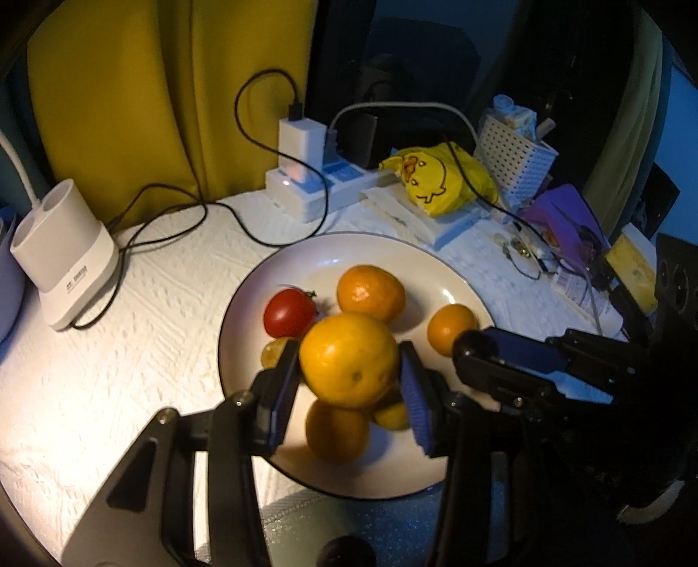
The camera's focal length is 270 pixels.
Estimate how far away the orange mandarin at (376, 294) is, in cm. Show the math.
True size ~ 4.4 cm
Opposite edges: (337, 282), (406, 303)
Apparent size = sqrt((406 - 337)**2 + (303 - 282)**2) = 72 px
Distance from the camera = focal length * true size / apparent size = 270 * 4.4 / 72 = 16.5 cm
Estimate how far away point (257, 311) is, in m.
0.157
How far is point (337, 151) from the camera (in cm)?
28.0
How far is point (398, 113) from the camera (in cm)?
23.7
